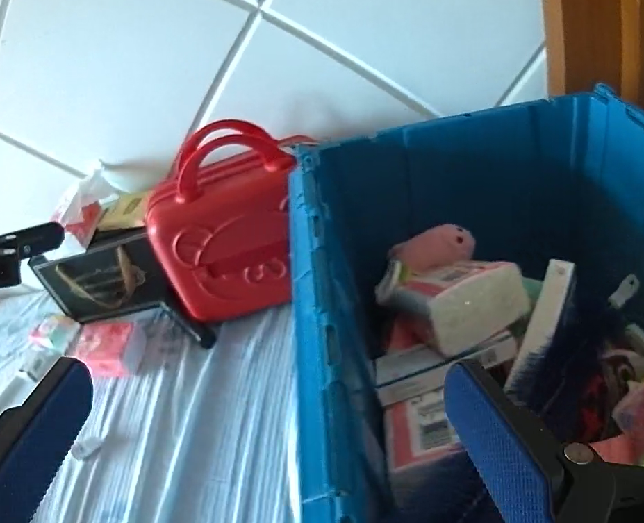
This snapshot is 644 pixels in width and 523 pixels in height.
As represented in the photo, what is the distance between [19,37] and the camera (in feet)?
1.755

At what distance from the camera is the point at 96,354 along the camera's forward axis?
0.641 meters

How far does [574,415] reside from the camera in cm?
27.1

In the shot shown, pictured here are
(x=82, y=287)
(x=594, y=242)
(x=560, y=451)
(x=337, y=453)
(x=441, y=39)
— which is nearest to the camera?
(x=560, y=451)

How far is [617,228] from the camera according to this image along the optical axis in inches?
17.61

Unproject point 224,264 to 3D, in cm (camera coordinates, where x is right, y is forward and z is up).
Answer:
(-14.3, 62.4, -0.6)

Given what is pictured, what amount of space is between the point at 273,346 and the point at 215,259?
16.3 cm

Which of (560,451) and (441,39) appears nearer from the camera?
(560,451)

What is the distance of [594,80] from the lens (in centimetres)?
52.1

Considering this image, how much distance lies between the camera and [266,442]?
1.752 feet

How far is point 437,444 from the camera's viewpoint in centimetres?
26.5

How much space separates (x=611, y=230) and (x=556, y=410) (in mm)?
311

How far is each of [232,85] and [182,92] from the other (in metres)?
0.086

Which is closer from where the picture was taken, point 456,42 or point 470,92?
point 456,42

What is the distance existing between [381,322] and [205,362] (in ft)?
1.046

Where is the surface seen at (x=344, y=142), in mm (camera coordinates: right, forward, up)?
(26, 467, 133)

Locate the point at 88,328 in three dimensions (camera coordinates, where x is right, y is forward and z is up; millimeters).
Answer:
(-418, 689, -128)

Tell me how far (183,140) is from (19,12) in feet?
1.291

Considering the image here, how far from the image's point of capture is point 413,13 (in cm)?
57.1

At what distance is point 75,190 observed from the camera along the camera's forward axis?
66.2 centimetres

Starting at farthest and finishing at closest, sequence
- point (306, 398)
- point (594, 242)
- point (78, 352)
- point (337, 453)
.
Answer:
point (78, 352) → point (594, 242) → point (306, 398) → point (337, 453)

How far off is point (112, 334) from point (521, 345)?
2.058 feet

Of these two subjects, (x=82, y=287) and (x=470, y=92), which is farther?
(x=82, y=287)
